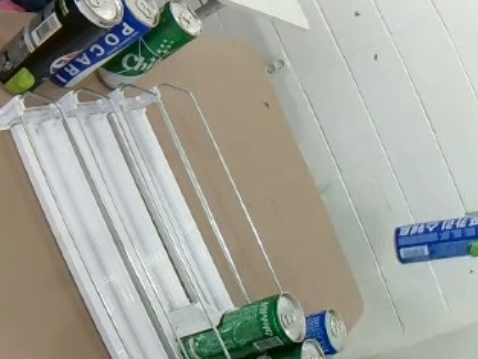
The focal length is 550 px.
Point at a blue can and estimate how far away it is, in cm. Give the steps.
Pixel: (446, 237)
Edge pixels: (441, 221), (447, 257)
Apparent size = sqrt((447 - 441)^2 + (257 - 221)^2) = 36 px
Physical size: about 4.7 cm
Depth = focal length * physical size / apparent size = 550 * 4.7 / 36 = 71.8 cm
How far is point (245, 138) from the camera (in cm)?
89.7
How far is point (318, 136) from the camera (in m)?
2.013
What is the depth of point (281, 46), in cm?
197.0
